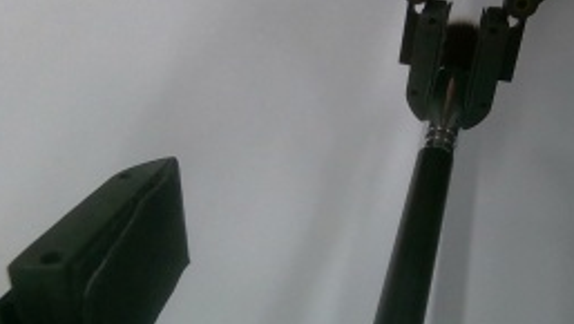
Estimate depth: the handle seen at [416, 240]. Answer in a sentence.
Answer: Along the camera's viewing axis, the handle seen at [416, 240] is 13 centimeters out.
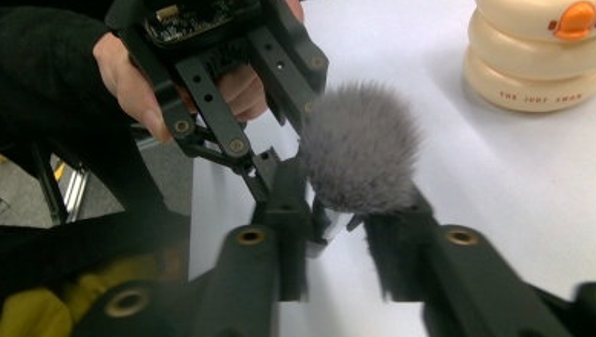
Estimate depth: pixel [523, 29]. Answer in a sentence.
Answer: Along the camera's viewing axis, pixel [523, 29] is 21 centimeters out.
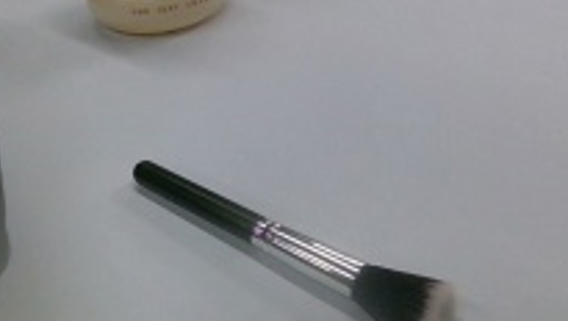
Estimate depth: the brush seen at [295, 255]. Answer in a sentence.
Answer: Along the camera's viewing axis, the brush seen at [295, 255] is 22 centimeters out.
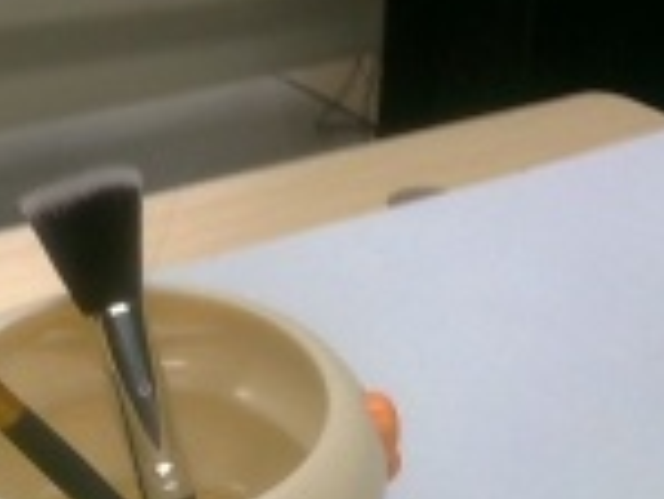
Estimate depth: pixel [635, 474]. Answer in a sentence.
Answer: Along the camera's viewing axis, pixel [635, 474] is 33 centimeters out.
